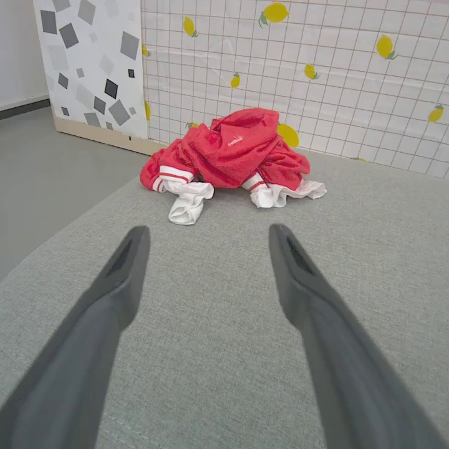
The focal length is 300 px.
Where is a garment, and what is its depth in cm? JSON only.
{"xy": [235, 154], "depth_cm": 33.6}
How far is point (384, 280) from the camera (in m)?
0.26
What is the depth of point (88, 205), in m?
1.00
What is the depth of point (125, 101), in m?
1.24
